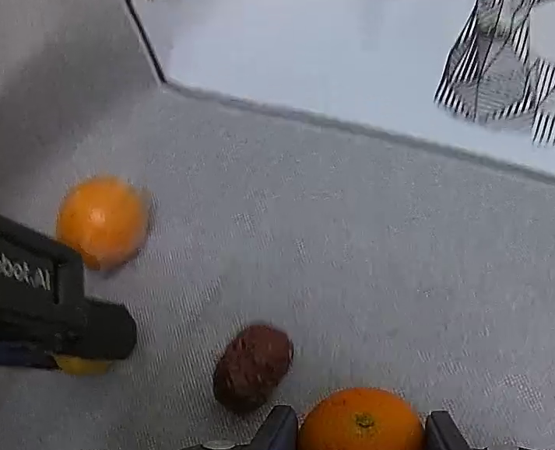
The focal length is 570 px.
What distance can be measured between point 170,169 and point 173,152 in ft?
0.039

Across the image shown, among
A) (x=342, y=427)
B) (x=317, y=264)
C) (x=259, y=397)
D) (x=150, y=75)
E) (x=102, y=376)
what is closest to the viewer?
(x=342, y=427)

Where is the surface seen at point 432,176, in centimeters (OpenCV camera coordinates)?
(7.0, -2.3, 26.1)

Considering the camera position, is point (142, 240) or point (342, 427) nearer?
point (342, 427)

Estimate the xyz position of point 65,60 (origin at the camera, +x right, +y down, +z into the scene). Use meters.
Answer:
(-0.104, -0.081, 0.265)

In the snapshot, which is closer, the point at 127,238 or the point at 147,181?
the point at 127,238

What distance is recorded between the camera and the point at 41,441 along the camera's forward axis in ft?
0.644

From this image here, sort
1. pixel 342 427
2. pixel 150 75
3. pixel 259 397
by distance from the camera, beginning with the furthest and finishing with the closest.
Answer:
pixel 150 75 > pixel 259 397 > pixel 342 427

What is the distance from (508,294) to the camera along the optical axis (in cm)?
21.1

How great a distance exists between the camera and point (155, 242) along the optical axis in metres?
0.258

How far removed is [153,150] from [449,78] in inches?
6.36

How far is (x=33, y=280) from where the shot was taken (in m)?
0.111

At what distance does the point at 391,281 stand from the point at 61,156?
0.584 ft

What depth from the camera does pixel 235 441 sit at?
0.614ft

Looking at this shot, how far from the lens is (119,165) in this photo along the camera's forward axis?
0.293 metres

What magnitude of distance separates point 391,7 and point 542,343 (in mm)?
231

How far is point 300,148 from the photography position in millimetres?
286

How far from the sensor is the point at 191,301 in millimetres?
232

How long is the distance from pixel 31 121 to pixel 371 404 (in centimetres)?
21.1

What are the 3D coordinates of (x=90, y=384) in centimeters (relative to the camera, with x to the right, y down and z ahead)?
(-7.3, 5.9, 21.0)

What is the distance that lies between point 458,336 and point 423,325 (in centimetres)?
1.4

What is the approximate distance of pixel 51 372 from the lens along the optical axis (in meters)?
0.217

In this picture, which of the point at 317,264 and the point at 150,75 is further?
the point at 150,75
